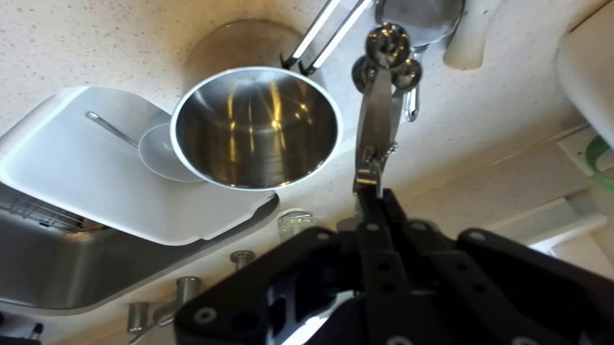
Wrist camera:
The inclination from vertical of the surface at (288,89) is 61°.
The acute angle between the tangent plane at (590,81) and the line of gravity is 2°.
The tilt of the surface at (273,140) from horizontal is 69°.
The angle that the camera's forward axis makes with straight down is 52°.
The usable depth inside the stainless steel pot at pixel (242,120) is 10.1 cm.
